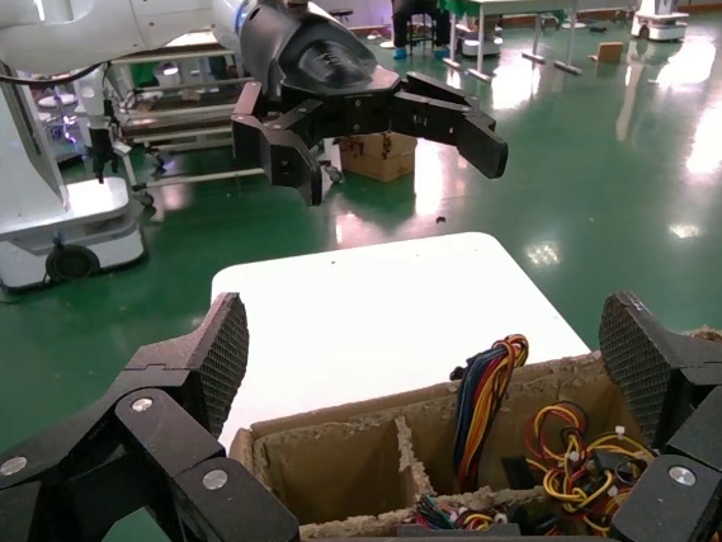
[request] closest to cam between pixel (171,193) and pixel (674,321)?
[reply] Closer: pixel (674,321)
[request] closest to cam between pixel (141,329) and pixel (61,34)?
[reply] Closer: pixel (61,34)
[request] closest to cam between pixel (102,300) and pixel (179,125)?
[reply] Closer: pixel (102,300)
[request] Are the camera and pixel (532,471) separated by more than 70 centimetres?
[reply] no
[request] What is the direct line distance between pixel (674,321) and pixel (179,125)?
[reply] Roughly 252 centimetres in a straight line.
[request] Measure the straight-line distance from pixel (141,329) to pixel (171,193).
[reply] Estimated: 127 centimetres.
